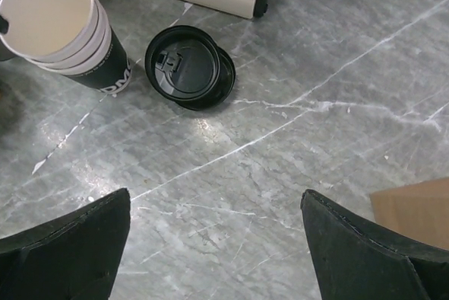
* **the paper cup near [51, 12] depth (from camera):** 0.27 m.
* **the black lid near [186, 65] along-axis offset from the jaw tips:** 0.24 m.
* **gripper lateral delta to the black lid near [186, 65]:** Left: 0.05 m.
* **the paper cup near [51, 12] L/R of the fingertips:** Left.
